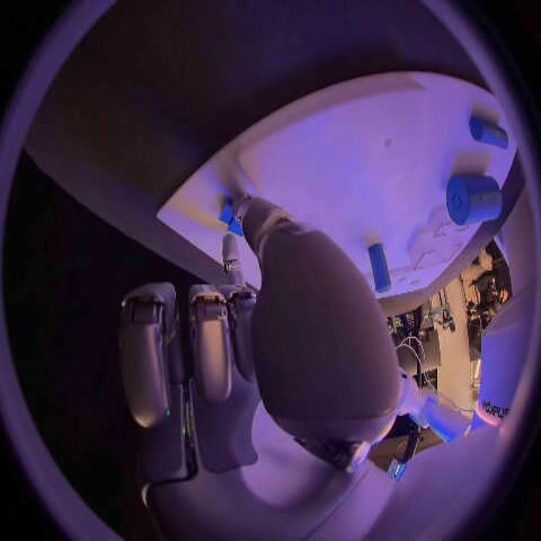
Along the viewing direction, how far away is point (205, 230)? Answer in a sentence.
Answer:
In this image, the depth of point (205, 230) is roughly 14.7 cm.
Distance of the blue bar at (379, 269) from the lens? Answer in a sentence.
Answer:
The blue bar at (379, 269) lies at roughly 12.1 cm from the camera.
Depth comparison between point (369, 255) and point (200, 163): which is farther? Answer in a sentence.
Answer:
From the camera's viewpoint, the farther of point (369, 255) and point (200, 163) is point (369, 255).
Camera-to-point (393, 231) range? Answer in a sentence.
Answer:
The image puts point (393, 231) at a depth of 11.2 cm.
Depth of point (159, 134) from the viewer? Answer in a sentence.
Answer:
Looking through the camera, point (159, 134) is about 7.1 cm away.
